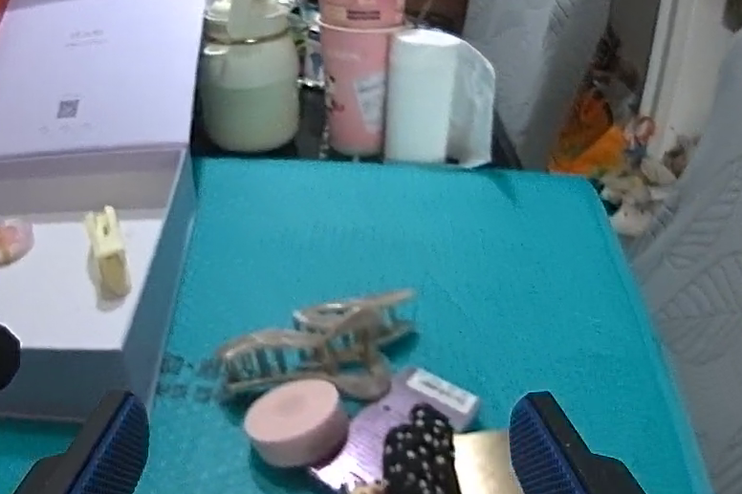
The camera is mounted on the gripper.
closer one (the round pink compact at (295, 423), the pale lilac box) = The round pink compact.
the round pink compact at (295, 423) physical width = 5 centimeters.
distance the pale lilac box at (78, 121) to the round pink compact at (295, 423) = 33 centimeters.
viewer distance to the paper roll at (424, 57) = 48 centimeters.
